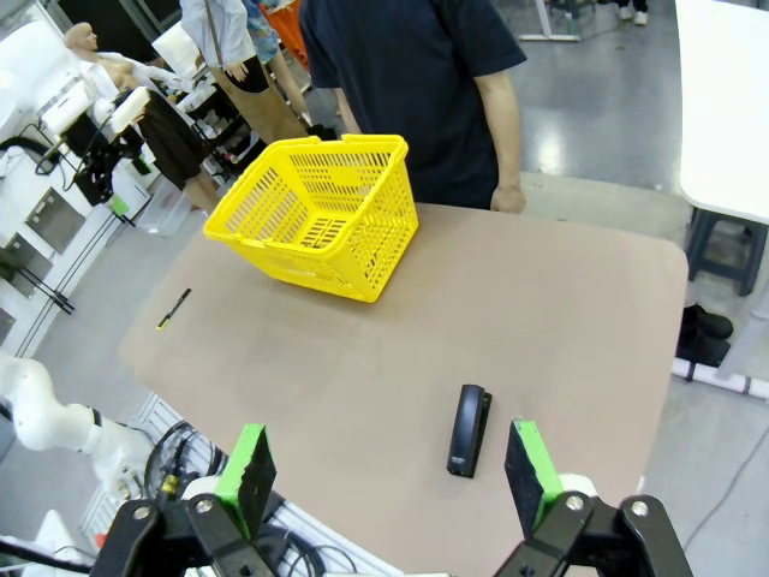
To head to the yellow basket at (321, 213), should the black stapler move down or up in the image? up
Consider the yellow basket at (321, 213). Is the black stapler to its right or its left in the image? right
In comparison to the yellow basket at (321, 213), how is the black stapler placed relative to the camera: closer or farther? closer
